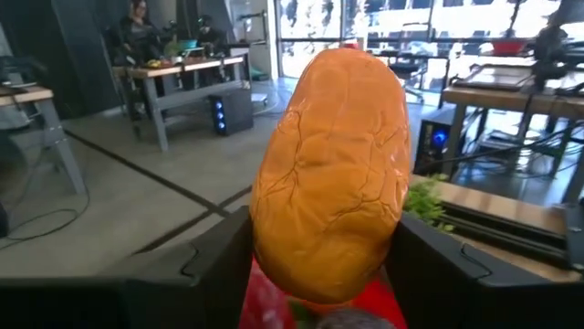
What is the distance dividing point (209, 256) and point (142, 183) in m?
2.76

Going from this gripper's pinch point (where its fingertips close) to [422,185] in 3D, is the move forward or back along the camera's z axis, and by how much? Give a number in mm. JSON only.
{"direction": "forward", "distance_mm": 316}

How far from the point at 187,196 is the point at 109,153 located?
1.50m

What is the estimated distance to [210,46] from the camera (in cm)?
351.4

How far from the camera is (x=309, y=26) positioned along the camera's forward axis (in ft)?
16.13

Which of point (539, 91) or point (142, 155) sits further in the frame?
point (142, 155)

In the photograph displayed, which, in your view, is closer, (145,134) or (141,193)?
(141,193)

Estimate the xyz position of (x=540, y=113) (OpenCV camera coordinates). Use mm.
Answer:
(1120, -242, 1324)

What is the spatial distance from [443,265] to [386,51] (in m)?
4.54

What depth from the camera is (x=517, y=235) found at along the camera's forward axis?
50.8cm

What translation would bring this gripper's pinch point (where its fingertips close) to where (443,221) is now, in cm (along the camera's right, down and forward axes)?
(27.1, 8.2, 44.0)

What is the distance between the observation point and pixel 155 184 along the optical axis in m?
2.50

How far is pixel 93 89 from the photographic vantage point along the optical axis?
4208mm

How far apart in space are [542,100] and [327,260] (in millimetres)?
1671

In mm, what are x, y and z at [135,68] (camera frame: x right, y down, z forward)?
(-1586, -983, 2933)

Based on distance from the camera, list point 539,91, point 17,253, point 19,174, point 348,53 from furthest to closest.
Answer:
1. point 19,174
2. point 17,253
3. point 539,91
4. point 348,53

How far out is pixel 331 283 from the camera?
0.08 m

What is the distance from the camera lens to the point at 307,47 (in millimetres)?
5037

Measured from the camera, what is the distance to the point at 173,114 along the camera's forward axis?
12.348 feet

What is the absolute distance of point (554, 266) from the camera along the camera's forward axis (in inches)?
17.69

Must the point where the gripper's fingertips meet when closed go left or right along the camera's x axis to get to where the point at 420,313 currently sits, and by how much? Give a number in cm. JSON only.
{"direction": "right", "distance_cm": 2.3}

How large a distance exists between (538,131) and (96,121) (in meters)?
5.29

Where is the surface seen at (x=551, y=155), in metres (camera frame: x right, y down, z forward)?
(2.056, -0.091, 2.328)

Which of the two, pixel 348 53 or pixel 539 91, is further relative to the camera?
pixel 539 91

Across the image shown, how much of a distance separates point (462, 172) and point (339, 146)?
2.51 metres

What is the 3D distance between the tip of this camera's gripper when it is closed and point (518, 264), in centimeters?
50.8

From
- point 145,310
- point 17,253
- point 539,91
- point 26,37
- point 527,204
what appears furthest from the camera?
point 26,37
